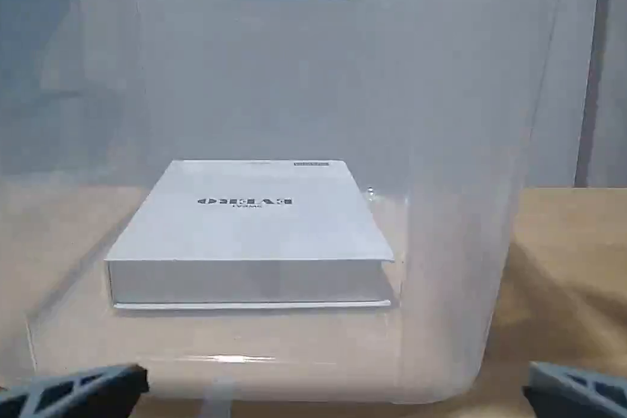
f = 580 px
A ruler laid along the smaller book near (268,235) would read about 10.2 cm.
